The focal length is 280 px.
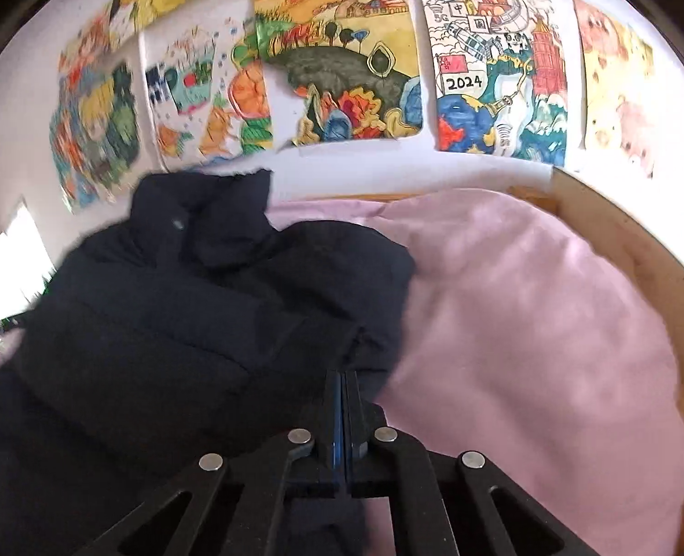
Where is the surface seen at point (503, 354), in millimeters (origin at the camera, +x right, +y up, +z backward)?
(111, -50, -166)

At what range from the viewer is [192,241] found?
1.009 feet

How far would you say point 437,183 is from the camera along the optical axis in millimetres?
463

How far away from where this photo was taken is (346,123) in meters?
0.428

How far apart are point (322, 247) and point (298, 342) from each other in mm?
94

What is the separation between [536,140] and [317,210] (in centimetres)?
40.8

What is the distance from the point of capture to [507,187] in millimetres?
433

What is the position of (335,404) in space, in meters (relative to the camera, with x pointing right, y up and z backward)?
(-0.002, -0.044, -0.092)

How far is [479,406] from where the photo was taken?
0.511 feet

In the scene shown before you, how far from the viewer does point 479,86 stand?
1.125 feet

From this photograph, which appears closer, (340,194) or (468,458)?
(468,458)

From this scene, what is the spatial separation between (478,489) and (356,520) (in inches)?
4.37

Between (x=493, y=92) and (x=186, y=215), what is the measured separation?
1.659 feet

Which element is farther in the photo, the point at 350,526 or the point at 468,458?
the point at 350,526

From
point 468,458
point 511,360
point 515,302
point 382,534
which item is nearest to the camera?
point 468,458

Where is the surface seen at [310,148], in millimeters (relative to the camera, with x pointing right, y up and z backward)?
(-55, 230, -461)

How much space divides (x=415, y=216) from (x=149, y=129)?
1.876 ft

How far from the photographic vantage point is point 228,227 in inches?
11.60

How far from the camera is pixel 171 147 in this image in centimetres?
46.1

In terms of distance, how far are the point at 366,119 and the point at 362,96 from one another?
0.043m

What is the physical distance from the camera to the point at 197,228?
1.015 feet

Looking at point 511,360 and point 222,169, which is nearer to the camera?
point 511,360

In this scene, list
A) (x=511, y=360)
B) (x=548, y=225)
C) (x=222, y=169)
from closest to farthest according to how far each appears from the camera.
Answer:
(x=511, y=360)
(x=548, y=225)
(x=222, y=169)
